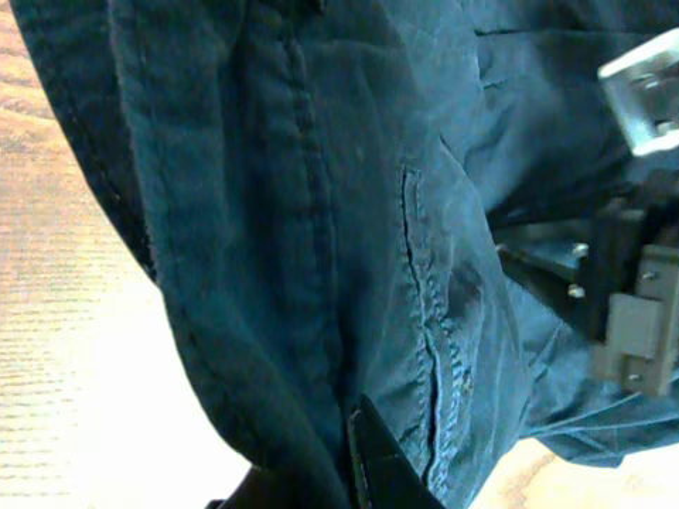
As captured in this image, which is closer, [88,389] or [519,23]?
[88,389]

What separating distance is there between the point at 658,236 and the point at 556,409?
0.524 ft

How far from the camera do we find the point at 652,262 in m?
0.166

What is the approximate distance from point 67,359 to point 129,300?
0.141 ft

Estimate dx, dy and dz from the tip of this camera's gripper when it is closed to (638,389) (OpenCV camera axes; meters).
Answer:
(0.120, 0.019, 0.085)

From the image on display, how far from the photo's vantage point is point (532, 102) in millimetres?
271

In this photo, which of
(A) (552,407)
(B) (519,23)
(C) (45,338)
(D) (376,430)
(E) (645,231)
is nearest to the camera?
(D) (376,430)

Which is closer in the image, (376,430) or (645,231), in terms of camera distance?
(376,430)

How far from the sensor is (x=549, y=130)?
27.5 cm

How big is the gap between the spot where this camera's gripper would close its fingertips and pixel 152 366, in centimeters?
17.5

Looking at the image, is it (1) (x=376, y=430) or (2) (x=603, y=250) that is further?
(2) (x=603, y=250)

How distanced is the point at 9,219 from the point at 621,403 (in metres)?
0.371

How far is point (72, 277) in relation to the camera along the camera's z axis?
0.740 ft

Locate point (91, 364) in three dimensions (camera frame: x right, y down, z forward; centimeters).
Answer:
(-12.8, 5.6, 23.2)

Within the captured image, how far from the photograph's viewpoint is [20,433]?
228 mm

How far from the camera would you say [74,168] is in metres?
0.219

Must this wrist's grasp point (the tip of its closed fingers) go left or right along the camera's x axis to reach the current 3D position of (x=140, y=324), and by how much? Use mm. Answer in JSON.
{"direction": "left", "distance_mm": 100}

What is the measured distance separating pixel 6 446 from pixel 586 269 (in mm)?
293

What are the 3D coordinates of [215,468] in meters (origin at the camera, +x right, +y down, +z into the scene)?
(-0.069, 0.120, 0.254)

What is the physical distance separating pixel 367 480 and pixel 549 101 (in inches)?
10.68

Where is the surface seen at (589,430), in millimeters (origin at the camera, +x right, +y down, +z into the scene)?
(166, 117, 306)

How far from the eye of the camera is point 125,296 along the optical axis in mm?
232

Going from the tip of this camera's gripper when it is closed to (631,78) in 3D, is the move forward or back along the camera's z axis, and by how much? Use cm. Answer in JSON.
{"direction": "forward", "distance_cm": 7.4}

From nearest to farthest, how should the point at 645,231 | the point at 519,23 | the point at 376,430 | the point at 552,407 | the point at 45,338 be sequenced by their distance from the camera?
the point at 376,430, the point at 645,231, the point at 45,338, the point at 519,23, the point at 552,407

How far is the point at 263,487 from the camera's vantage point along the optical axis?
0.060 m

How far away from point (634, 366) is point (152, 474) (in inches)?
9.40

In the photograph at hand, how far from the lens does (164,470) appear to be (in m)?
0.247
